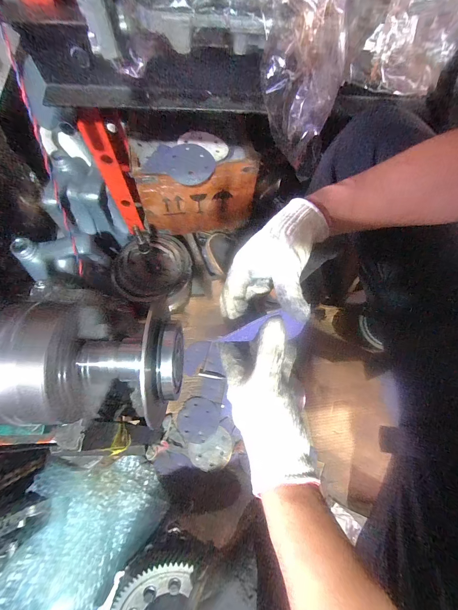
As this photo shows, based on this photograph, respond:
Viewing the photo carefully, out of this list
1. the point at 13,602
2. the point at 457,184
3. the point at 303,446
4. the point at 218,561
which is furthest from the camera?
the point at 13,602

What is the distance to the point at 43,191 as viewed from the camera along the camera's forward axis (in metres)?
0.679

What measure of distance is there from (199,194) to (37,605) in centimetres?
100.0

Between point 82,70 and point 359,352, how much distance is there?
929mm

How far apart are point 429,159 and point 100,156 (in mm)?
581

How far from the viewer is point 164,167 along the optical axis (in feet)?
1.922

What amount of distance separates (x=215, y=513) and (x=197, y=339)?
0.468m

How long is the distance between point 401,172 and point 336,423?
0.696m

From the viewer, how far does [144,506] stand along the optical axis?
0.659m

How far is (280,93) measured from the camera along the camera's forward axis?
31.4cm

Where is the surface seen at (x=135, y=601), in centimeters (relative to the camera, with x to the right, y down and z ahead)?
(-17.6, 55.9, 50.0)

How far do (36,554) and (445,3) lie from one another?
1.162m

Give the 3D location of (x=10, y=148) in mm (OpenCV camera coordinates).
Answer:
(-510, -365, 618)

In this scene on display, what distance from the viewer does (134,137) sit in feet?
2.049

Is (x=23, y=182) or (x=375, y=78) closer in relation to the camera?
(x=375, y=78)

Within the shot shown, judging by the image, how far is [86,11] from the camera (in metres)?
0.261

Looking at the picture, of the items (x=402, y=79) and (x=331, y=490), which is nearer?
(x=402, y=79)

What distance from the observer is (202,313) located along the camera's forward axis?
2.824ft

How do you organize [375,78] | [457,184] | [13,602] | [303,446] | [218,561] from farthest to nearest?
[13,602]
[218,561]
[375,78]
[457,184]
[303,446]

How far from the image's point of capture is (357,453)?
29.45 inches

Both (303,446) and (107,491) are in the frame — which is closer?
(303,446)

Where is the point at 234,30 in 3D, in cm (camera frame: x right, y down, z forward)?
(0.5, -27.7, 26.7)

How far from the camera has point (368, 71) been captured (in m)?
0.303
